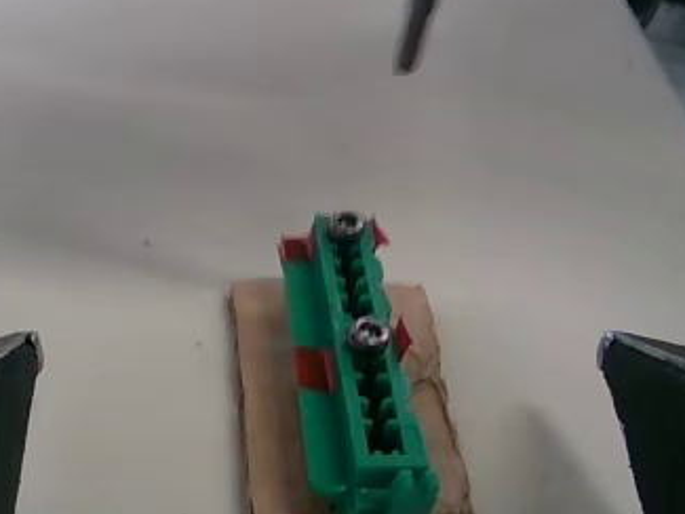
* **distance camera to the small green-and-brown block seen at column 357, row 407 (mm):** 96
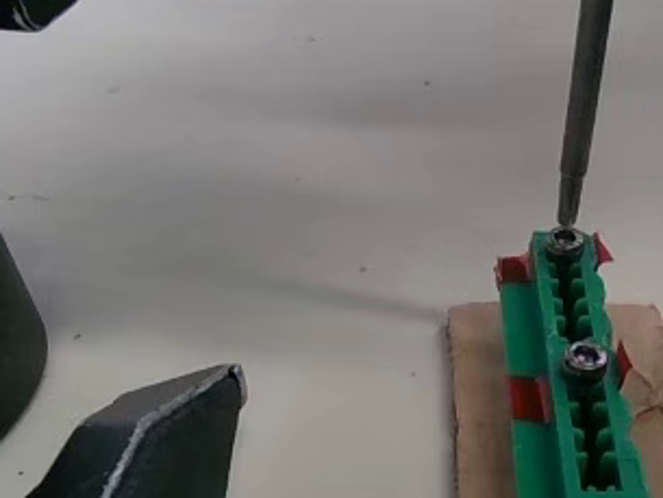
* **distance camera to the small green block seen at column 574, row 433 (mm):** 87
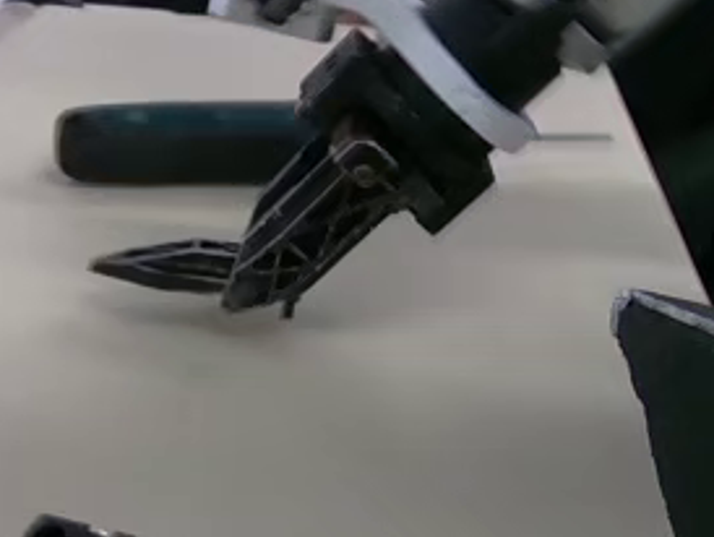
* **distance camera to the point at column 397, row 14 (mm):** 325
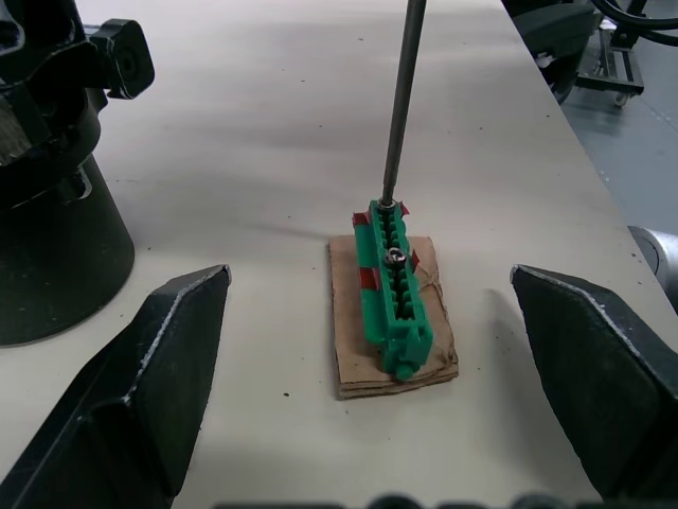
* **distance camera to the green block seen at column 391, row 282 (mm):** 95
